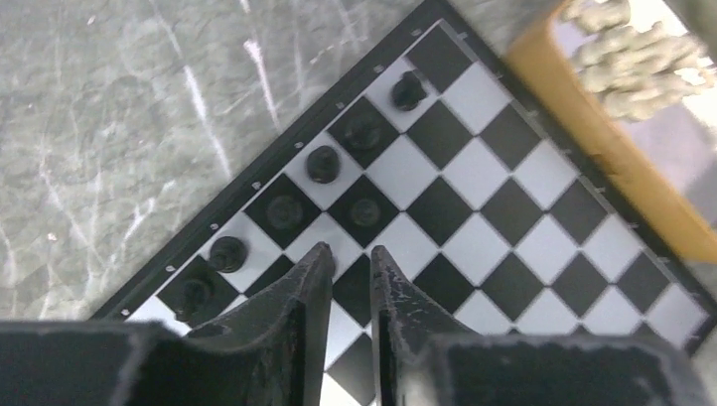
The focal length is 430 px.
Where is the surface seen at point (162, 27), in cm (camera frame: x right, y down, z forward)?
(-11.2, -10.1, 24.6)

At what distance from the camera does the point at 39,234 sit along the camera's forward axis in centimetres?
23.7

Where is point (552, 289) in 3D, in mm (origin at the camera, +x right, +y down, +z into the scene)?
(119, 53, 258)

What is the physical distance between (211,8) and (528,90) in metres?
0.20

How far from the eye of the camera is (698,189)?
11.35 inches

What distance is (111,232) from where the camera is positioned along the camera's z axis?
242mm

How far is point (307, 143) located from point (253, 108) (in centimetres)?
4.2

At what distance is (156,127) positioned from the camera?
24.5 cm

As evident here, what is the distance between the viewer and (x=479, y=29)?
0.889 ft

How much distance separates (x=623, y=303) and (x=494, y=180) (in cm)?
11.6

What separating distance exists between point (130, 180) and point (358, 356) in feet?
0.53

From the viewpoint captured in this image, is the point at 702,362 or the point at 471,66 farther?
the point at 702,362

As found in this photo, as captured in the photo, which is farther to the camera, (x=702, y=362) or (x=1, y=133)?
(x=702, y=362)

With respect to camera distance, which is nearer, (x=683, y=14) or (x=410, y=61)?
(x=410, y=61)

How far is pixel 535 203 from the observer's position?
0.26 m

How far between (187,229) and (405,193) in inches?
4.79

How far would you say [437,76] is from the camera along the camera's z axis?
0.25 metres

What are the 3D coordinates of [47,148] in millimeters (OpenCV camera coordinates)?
(-171, -30, 238)

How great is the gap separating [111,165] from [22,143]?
4.7 cm

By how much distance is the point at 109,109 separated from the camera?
0.24 m

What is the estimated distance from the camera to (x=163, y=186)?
0.24 m
